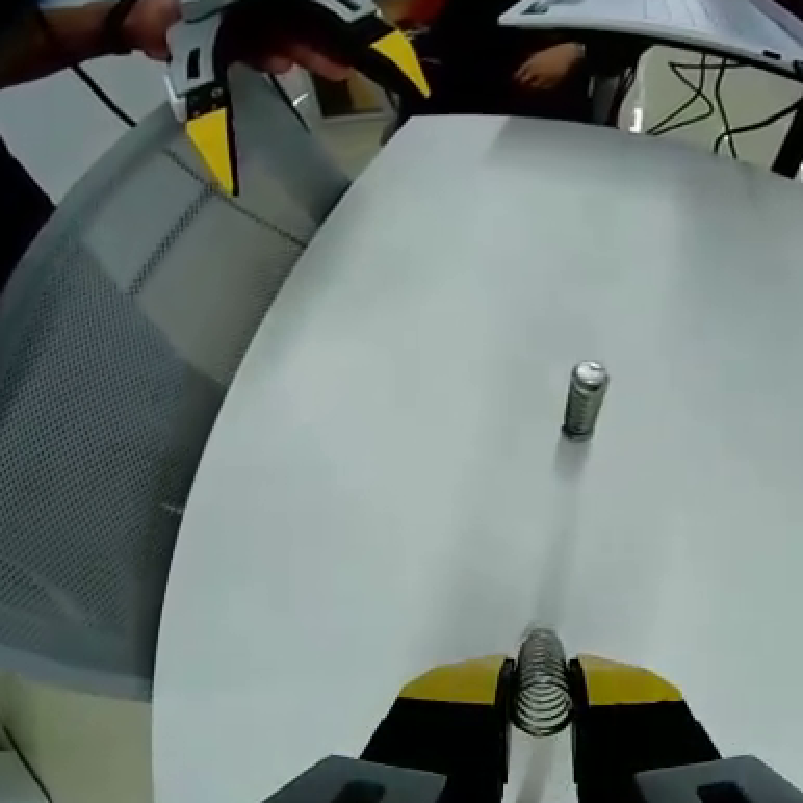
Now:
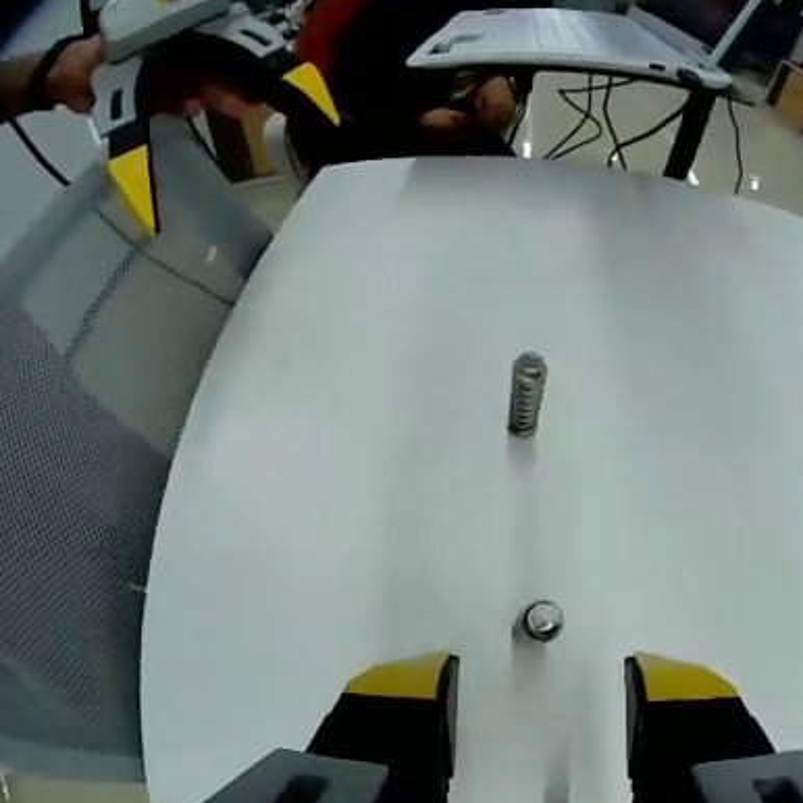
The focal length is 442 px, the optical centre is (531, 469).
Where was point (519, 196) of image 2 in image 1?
[611, 175]
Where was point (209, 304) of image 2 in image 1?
[280, 244]
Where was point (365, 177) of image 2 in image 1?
[454, 133]
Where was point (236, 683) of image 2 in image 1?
[254, 627]
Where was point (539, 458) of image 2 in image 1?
[590, 463]
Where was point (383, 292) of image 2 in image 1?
[458, 257]
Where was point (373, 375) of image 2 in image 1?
[434, 344]
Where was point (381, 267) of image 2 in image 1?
[459, 230]
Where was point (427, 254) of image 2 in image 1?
[508, 223]
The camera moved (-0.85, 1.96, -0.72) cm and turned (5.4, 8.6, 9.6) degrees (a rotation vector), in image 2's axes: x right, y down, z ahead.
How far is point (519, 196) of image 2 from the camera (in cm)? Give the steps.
Same point in image 1: (611, 175)
Lens distortion: too large to triangulate
Depth by eye ~ 34.4 cm
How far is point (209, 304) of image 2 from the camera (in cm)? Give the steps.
Same point in image 1: (280, 244)
Lens distortion: too large to triangulate
Depth by eye ~ 28.2 cm
